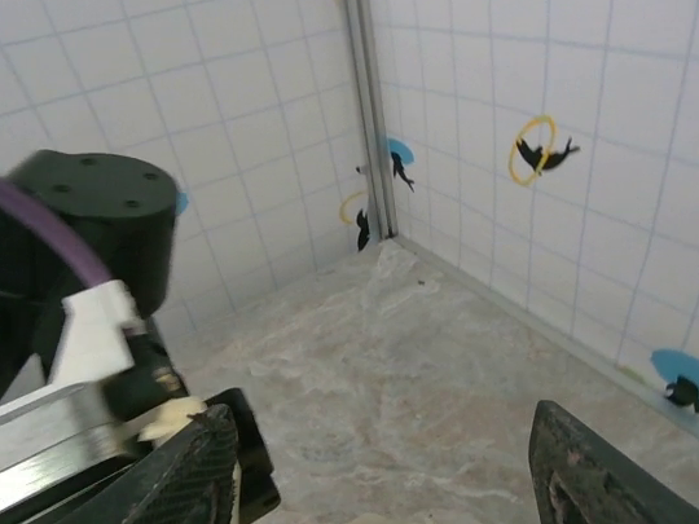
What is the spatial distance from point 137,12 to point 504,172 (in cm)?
51.7

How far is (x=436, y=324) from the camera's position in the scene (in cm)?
73.6

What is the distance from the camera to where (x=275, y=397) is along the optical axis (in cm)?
67.1

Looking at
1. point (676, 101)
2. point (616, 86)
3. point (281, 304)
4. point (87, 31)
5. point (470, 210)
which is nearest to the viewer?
point (676, 101)

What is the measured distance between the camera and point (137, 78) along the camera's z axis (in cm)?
66.8

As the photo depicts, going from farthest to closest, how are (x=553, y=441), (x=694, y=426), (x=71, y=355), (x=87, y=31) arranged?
(x=87, y=31)
(x=694, y=426)
(x=71, y=355)
(x=553, y=441)

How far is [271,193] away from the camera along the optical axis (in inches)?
33.34

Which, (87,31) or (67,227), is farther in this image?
(87,31)

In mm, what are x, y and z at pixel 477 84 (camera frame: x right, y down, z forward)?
(166, -231, 646)

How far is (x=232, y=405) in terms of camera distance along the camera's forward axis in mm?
210

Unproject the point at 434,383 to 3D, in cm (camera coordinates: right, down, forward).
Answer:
(10.8, 15.5, 64.7)

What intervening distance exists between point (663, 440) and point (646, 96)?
0.360 metres

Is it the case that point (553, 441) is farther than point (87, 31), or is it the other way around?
point (87, 31)

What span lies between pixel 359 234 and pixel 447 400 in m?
0.440

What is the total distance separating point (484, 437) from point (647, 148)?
0.355 meters

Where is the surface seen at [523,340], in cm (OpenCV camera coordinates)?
(23.7, 10.7, 68.1)

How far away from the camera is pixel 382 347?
716 mm

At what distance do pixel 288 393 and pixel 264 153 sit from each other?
14.80 inches

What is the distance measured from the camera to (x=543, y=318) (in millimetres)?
730

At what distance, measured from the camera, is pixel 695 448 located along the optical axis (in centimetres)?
51.6

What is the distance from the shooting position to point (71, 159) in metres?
0.227

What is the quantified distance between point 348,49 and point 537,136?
0.360 metres

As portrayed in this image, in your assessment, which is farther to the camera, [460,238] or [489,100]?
[460,238]
